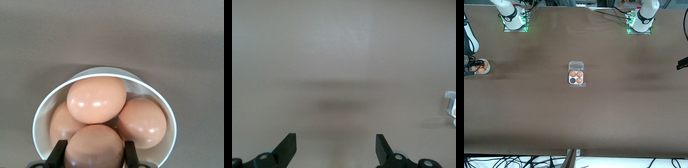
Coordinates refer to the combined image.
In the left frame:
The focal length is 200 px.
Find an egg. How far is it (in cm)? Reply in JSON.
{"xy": [93, 157], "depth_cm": 12.8}
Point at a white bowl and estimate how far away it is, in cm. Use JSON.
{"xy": [169, 118], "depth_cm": 16.8}
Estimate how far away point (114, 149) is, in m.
0.137
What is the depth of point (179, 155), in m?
0.234
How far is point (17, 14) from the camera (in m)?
0.167
